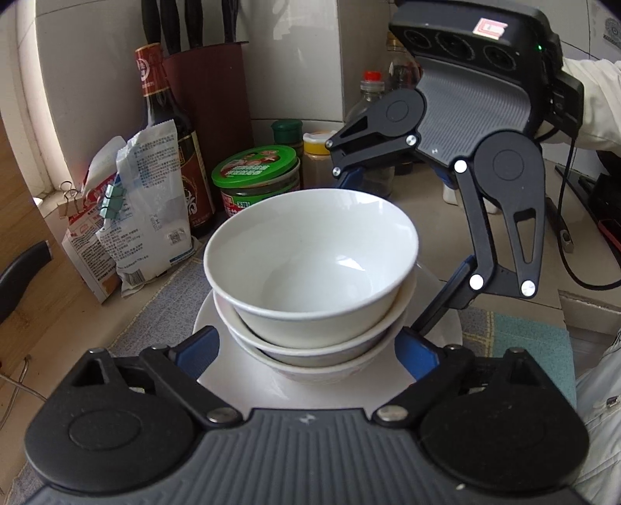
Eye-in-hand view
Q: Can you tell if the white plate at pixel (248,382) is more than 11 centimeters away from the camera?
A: Yes.
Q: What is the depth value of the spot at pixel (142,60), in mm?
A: 209 millimeters.
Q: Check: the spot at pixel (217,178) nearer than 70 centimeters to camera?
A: Yes.
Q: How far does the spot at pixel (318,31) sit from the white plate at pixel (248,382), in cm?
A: 38.4 centimeters.
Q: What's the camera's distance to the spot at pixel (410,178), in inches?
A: 17.4 inches.
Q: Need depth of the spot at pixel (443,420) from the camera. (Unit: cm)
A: 5.2 centimeters.
